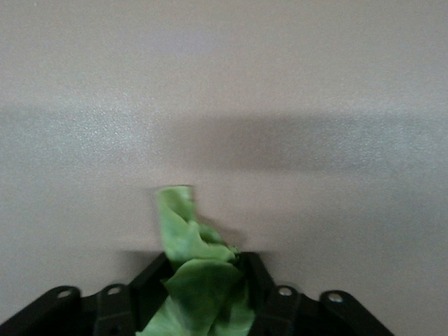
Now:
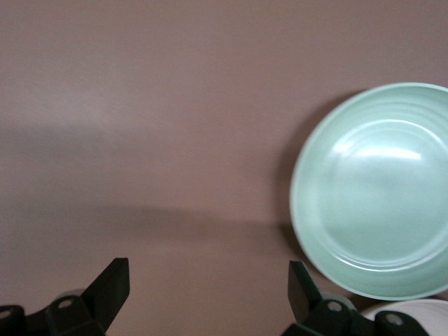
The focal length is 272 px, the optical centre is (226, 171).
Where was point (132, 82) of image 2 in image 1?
[411, 176]
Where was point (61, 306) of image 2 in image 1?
on the gripper
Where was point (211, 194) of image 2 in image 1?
out of view
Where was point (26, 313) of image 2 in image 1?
on the gripper
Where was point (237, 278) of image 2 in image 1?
out of view
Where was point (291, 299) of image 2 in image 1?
on the gripper
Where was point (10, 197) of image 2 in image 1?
out of view
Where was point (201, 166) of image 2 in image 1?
out of view
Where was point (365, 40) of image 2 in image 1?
out of view
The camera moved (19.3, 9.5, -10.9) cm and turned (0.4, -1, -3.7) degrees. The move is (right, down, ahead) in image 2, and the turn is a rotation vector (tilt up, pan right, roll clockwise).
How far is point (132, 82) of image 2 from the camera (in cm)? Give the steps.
Same point in image 1: (411, 176)
Lens distortion: small
With the camera's turn undone = (411, 176) rotated by (-0.4, 1, 3.7) degrees = (417, 190)
Shift in x = 417 - 132 = 285 px
Pixels from centre = 417 - 226 = 191 px
Depth = (focal length * move right - pixels from centre * move ahead) / shift = (272 * 19.3 - 191 * (-10.9)) / 285 = (5249.6 - (-2081.9)) / 285 = 7331.5 / 285 = 25.7 cm
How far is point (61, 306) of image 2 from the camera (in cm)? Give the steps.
Same point in image 1: it moves with the camera, so can't triangulate
Depth by eye ≈ 10.6 cm
